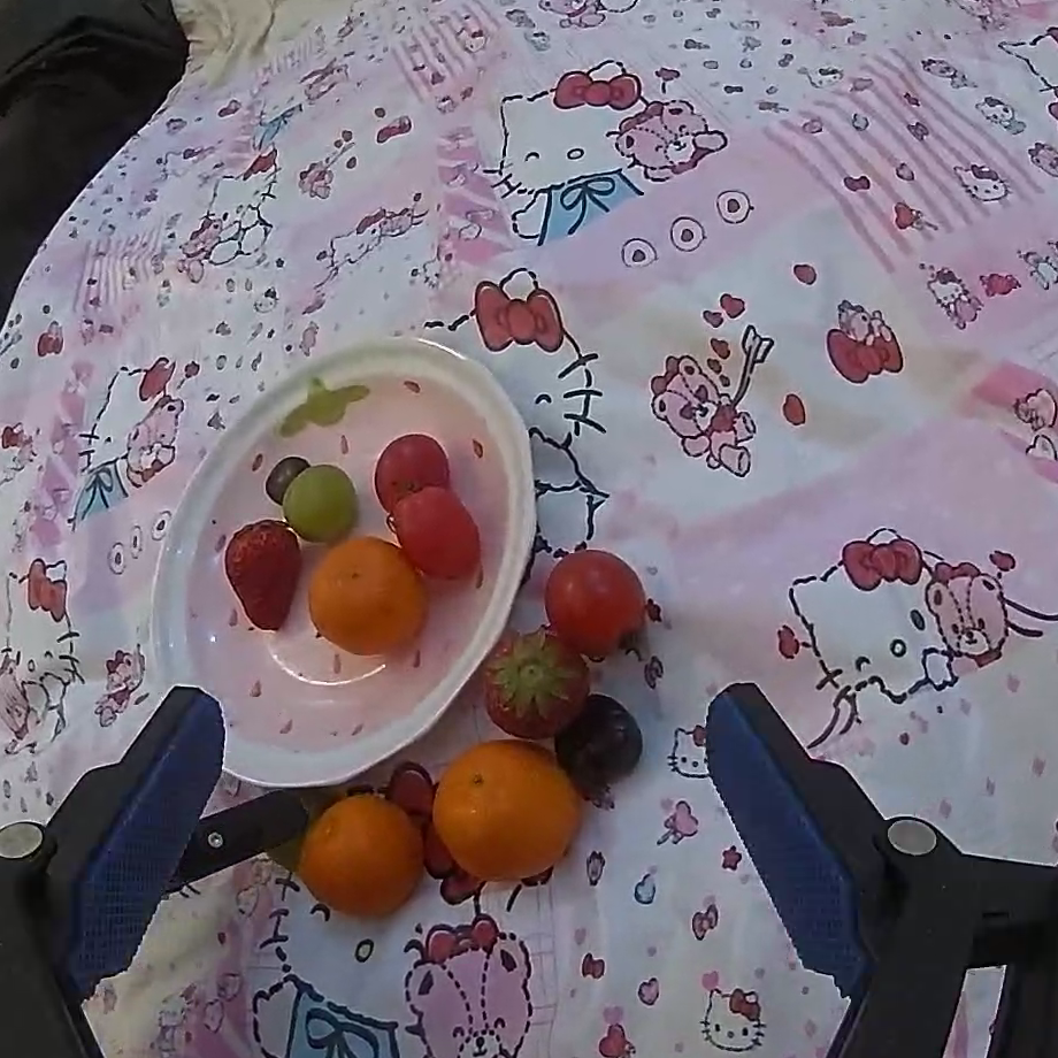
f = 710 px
Operator: Which side of the tomato at (591, 593) is the strawberry at (265, 552) on, left or right?
Robot: left
Operator: To crop away whatever lies beyond the dark fruit at (597, 749), on the side opposite the strawberry at (265, 552), which edge of the image would you trim, left or right?
Robot: right
Operator: If only the left half of the picture were kept, would the part of the plate at (309, 713) be cropped out?
Robot: no
